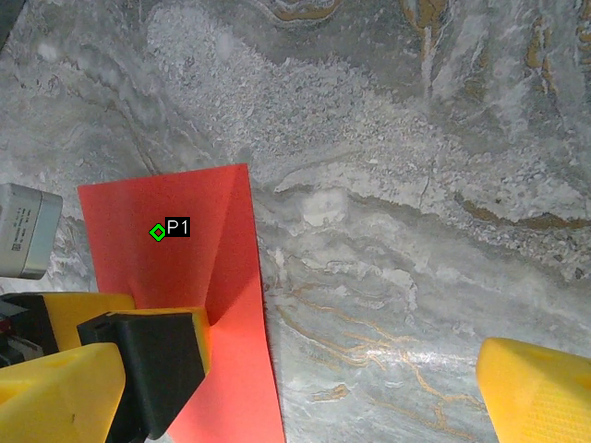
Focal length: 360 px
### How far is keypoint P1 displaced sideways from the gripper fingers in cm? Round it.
Left by 9 cm

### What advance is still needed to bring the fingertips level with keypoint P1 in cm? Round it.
Approximately 14 cm

